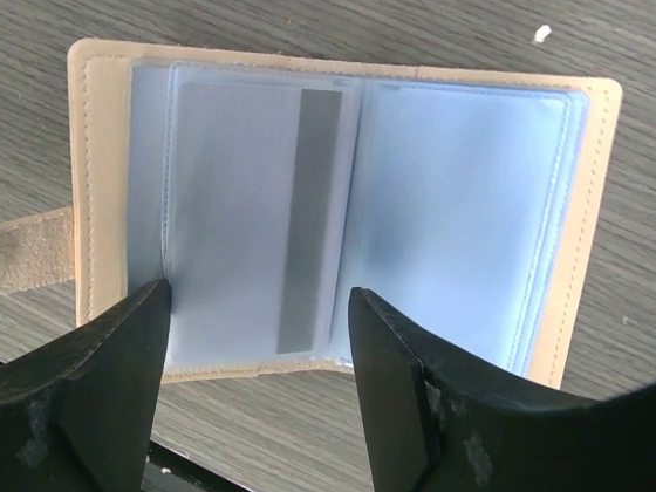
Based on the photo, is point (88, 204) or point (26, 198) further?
point (26, 198)

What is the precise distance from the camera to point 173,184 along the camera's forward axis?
0.13 meters

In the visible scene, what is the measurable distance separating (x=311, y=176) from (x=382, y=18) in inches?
2.14

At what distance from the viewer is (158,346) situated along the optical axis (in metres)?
0.13

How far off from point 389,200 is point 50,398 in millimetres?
111

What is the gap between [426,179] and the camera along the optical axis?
0.15 metres

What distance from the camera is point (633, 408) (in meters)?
0.04

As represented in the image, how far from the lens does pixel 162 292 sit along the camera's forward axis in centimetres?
13.5

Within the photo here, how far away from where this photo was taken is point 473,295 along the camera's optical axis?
16.4cm

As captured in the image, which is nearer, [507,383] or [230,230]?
[507,383]

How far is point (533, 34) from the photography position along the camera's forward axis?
0.509ft

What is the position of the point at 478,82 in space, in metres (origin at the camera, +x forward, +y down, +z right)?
(0.153, -0.048, 0.043)

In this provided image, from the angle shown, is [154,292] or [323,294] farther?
[323,294]

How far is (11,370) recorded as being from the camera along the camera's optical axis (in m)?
0.08

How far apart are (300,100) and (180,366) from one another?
0.09 metres

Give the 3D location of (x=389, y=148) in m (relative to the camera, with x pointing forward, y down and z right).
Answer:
(0.151, -0.029, 0.017)

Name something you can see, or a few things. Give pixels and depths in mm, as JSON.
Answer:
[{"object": "credit card", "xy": [236, 211], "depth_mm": 143}, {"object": "card holder", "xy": [589, 182], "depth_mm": 159}]

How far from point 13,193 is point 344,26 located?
0.13 meters
